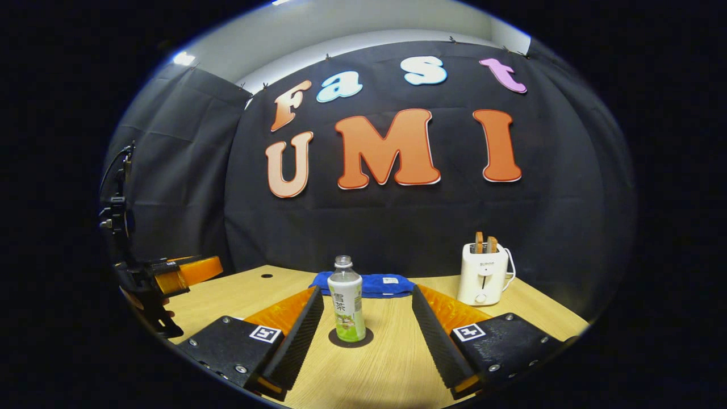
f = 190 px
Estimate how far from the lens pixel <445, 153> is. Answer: ~50.5 centimeters.
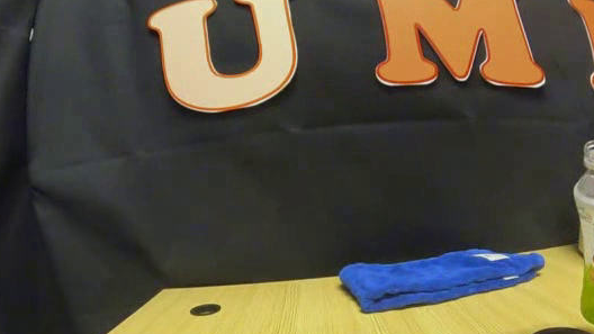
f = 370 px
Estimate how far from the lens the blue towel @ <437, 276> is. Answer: ~55.6 centimeters.
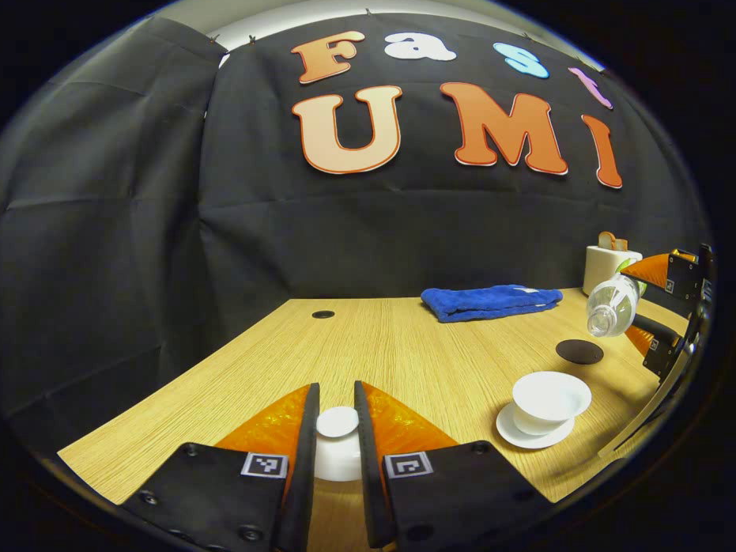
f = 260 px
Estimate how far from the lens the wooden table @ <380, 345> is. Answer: ~44.4 centimeters.
